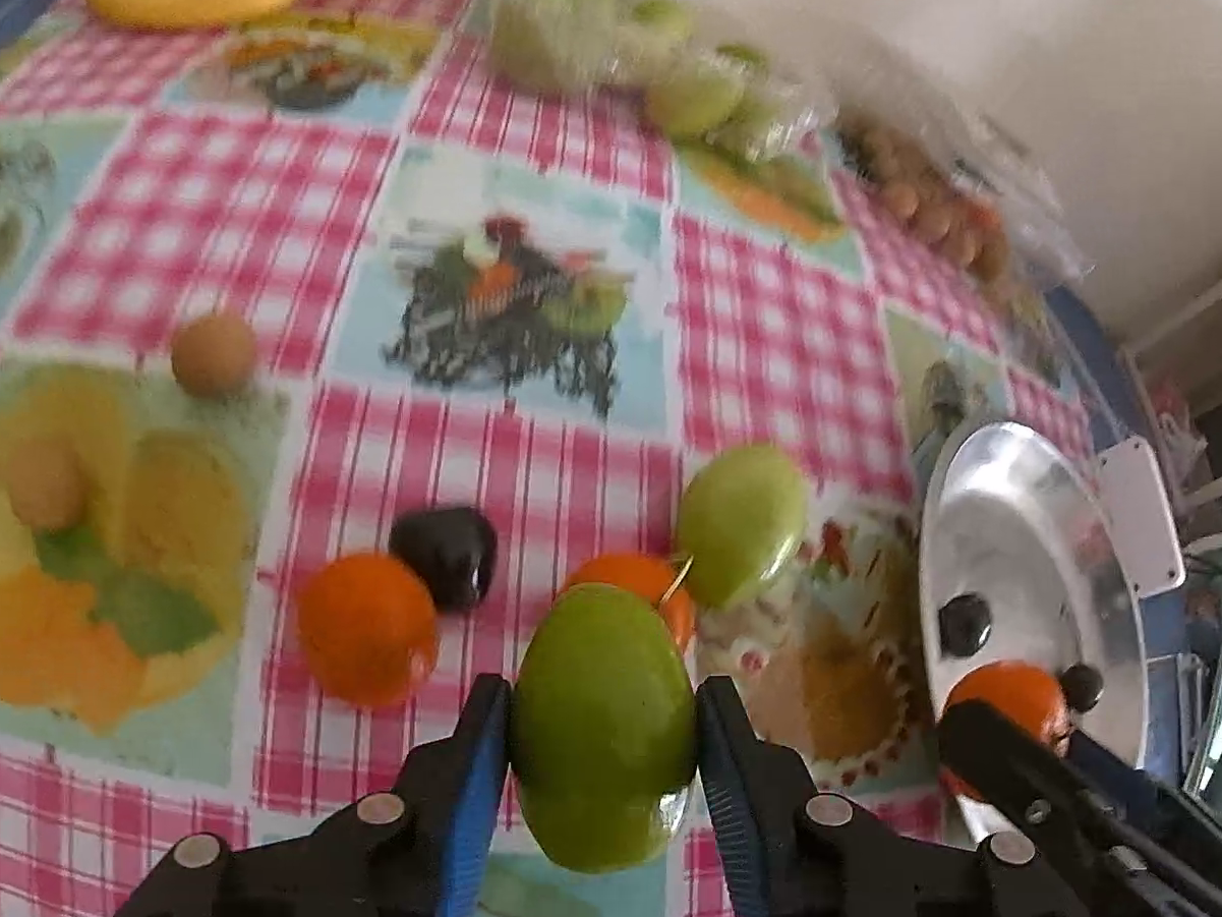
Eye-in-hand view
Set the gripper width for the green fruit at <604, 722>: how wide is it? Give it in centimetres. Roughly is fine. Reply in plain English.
The breadth of the green fruit at <604, 722> is about 3 cm.

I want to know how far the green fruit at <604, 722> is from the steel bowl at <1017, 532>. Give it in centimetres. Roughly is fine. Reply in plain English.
The green fruit at <604, 722> and the steel bowl at <1017, 532> are 29 cm apart.

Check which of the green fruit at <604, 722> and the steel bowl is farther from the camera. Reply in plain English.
Of the green fruit at <604, 722> and the steel bowl, the camera is farther from the steel bowl.

